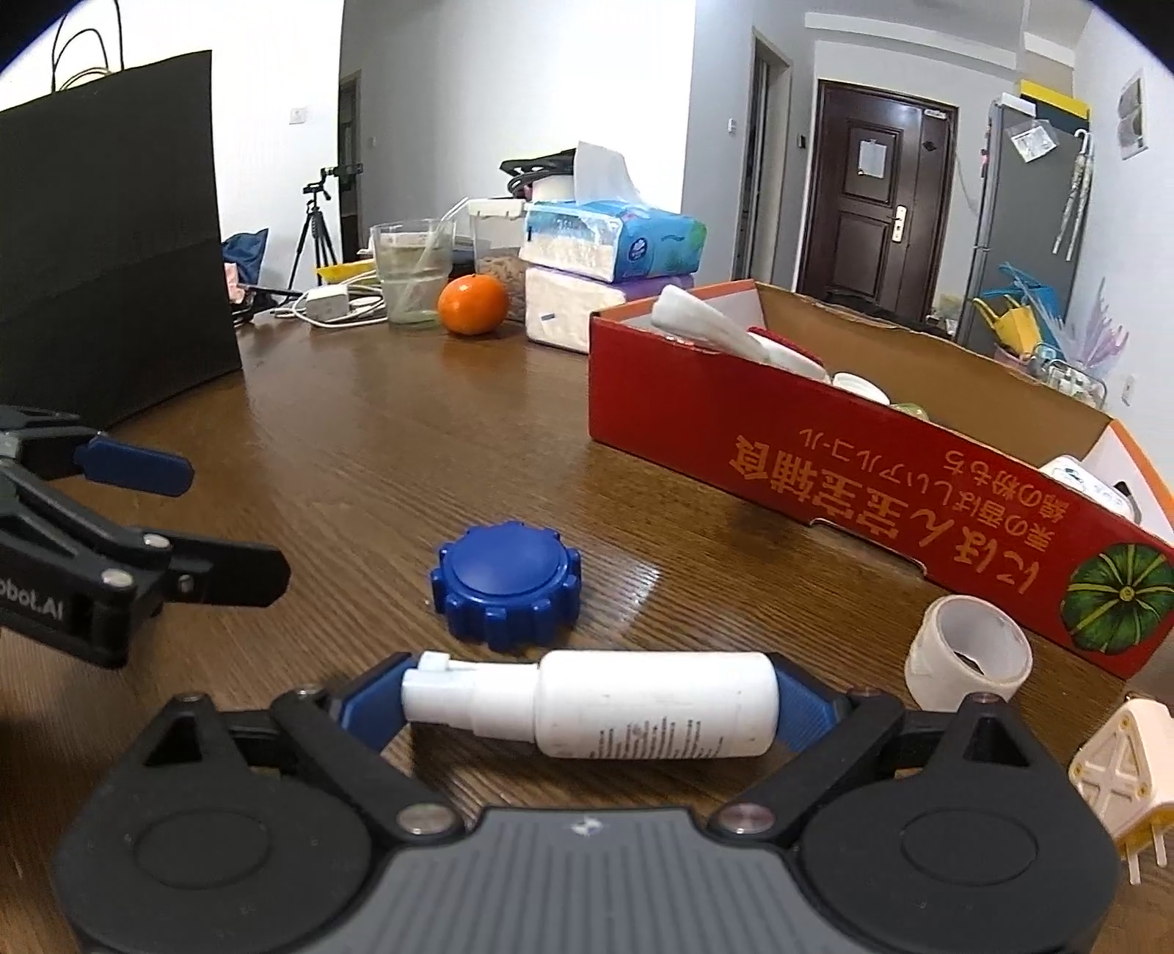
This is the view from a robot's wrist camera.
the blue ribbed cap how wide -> Roughly 0.051 m
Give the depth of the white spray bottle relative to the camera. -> Roughly 0.115 m
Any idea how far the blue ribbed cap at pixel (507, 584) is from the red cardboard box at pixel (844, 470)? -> Roughly 0.148 m
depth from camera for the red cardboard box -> Roughly 0.215 m
